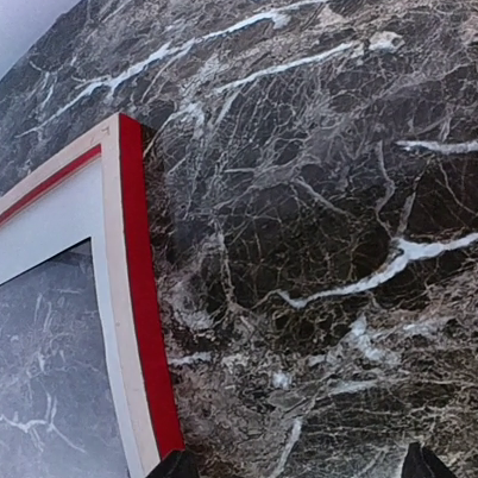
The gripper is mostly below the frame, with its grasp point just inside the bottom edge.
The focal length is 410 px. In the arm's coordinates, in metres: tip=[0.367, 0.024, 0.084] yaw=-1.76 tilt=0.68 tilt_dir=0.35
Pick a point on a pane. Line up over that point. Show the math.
Pane: pixel (45, 428)
Spot straight below the gripper: (369, 407)
Offset right in the picture ≈ -0.240 m
Offset up in the picture ≈ -0.053 m
Picture right, in the arm's axes = (cos(yaw), sin(yaw)) = (cos(-1.76), sin(-1.76)) = (-0.188, -0.982)
Picture up, in the arm's axes = (-sin(yaw), cos(yaw)) = (0.982, -0.188)
Move = offset right × picture right + offset up × picture up = -0.240 × (-0.188, -0.982) + (-0.053) × (0.982, -0.188) = (-0.007, 0.246) m
Target = tip + move = (0.367, 0.024) + (-0.007, 0.246) = (0.360, 0.270) m
Distance to move = √((-0.007)² + 0.246²) = 0.246 m
Lined up before the move (within 0.02 m)? 0.246 ≥ 0.02, so no
